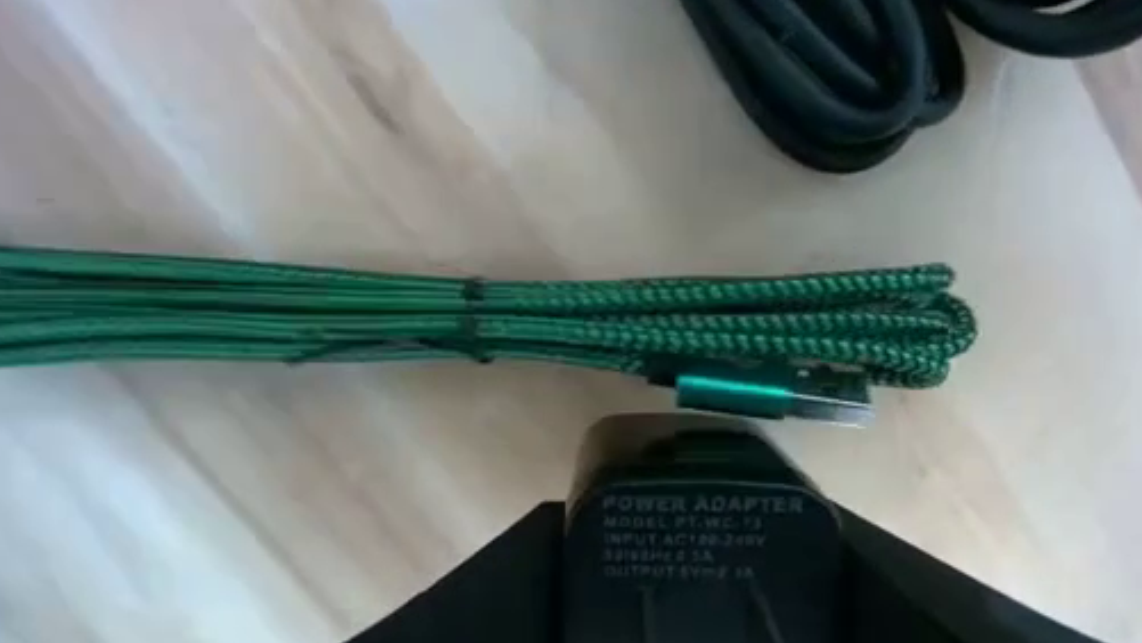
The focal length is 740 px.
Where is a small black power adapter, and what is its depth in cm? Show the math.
Pixel: (694, 562)
Opposite edges: (564, 576), (842, 576)
Apparent size = 842 - 564 = 278 px
Actual size ≈ 3.2 cm
Depth = focal length × actual size / apparent size = 740 × 3.2 / 278 = 8.5 cm
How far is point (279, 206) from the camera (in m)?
0.12
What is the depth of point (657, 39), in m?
0.12
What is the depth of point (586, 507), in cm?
8.3
